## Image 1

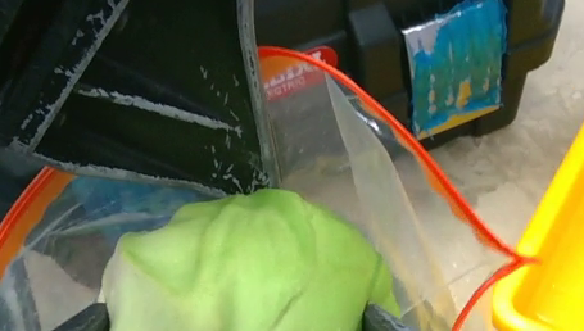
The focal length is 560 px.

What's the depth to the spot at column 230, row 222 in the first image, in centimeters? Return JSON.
{"value_cm": 13.6}
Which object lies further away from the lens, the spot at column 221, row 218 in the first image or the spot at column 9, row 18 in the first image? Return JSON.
{"value": "spot at column 221, row 218 in the first image"}
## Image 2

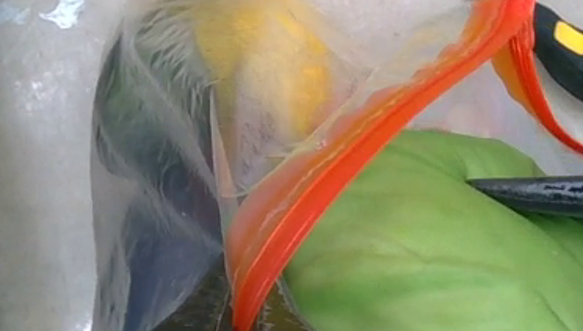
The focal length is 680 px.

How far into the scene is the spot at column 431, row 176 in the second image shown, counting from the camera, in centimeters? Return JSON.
{"value_cm": 16.2}
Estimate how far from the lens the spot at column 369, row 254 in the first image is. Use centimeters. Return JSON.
{"value_cm": 14.1}
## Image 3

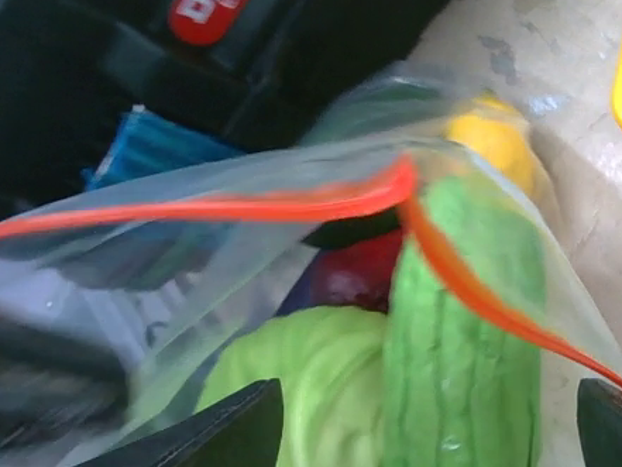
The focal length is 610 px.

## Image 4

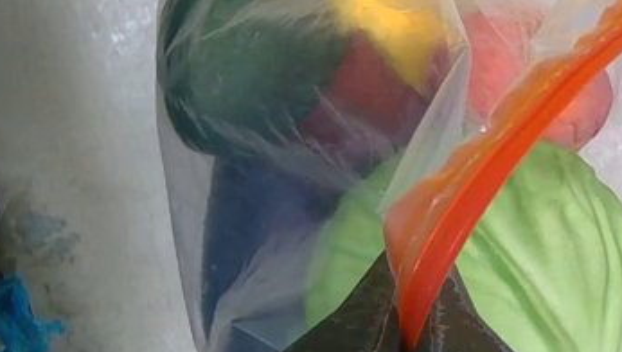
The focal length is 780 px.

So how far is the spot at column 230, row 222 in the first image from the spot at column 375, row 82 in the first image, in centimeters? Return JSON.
{"value_cm": 23.9}
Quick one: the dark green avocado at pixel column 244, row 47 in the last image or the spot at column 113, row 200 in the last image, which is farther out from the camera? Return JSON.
{"value": "spot at column 113, row 200 in the last image"}
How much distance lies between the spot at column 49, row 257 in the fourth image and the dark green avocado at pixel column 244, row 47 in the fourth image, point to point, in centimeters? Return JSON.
{"value_cm": 17.9}
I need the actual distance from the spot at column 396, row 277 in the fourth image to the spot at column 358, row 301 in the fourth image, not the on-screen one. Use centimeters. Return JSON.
{"value_cm": 1.4}
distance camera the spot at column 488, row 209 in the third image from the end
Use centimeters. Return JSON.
{"value_cm": 15.5}
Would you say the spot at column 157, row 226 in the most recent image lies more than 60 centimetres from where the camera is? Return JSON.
{"value": false}
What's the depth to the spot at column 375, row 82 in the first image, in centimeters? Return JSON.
{"value_cm": 35.6}
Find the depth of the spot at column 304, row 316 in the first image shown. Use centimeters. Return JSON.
{"value_cm": 12.2}
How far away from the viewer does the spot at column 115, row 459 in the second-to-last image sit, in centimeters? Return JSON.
{"value_cm": 9.4}
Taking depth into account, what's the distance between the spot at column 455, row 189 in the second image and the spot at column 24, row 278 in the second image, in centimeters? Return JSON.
{"value_cm": 28.2}
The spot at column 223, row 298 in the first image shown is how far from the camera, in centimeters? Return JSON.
{"value_cm": 12.1}
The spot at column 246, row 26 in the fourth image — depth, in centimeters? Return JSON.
{"value_cm": 24.2}
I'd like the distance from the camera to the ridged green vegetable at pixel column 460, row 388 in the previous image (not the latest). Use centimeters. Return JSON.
{"value_cm": 15.1}
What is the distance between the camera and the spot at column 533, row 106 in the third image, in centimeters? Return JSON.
{"value_cm": 31.3}
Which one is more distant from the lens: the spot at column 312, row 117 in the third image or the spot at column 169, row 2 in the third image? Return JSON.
{"value": "spot at column 312, row 117 in the third image"}
